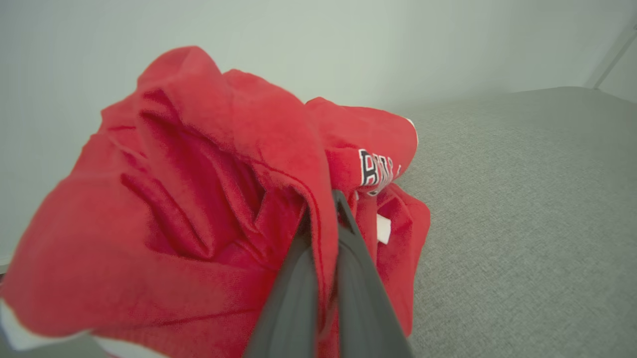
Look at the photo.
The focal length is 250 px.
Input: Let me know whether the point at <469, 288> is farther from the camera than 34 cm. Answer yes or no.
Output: No.
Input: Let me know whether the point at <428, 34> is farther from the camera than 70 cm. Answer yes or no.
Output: No.
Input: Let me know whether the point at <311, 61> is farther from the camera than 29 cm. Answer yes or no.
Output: Yes.
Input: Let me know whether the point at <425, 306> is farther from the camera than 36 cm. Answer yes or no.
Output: No.
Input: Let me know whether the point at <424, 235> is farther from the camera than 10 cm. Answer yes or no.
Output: Yes.
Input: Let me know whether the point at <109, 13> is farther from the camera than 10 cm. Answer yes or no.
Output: Yes.
